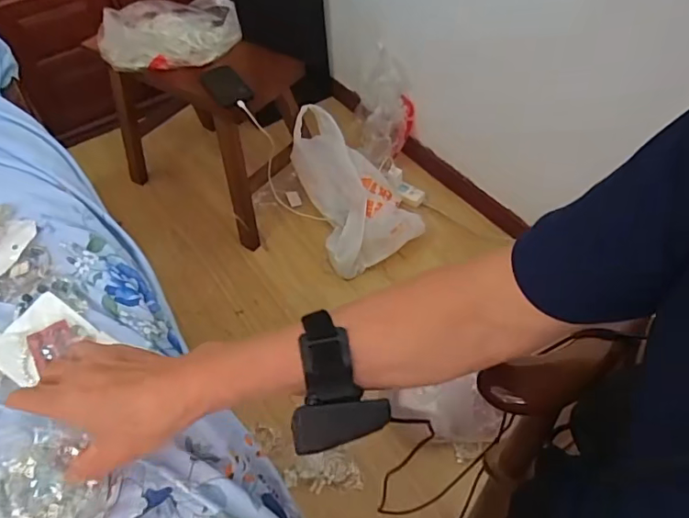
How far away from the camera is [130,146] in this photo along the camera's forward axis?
5.547 ft

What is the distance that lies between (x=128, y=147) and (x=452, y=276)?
1.589 meters

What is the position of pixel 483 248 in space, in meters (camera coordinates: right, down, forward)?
(0.375, -0.029, 1.375)

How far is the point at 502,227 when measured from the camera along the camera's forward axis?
1.395m

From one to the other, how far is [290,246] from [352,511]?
718 millimetres

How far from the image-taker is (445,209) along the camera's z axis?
57.82 inches

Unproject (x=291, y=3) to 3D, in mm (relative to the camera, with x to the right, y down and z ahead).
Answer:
(-179, -864, 1717)

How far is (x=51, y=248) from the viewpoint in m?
0.548

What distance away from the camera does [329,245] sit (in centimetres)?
137.2

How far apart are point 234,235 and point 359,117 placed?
1.967 feet

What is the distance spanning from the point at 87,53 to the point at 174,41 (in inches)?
17.80

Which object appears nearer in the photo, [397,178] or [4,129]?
[4,129]

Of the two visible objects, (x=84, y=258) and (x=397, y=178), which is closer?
(x=84, y=258)

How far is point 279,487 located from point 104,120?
1.588 meters

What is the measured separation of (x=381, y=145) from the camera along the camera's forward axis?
151.5 centimetres

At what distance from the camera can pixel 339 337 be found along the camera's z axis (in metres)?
0.368

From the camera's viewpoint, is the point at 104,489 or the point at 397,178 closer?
the point at 104,489

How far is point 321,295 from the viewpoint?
1.358 m

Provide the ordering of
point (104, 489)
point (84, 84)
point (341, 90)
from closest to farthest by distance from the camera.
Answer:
point (104, 489)
point (84, 84)
point (341, 90)

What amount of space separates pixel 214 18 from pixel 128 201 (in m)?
0.603

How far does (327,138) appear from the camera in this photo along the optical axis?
141.0 centimetres

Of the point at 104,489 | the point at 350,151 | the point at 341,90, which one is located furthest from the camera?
the point at 341,90

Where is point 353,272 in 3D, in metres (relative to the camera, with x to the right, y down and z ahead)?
(0.025, 0.035, 1.367)
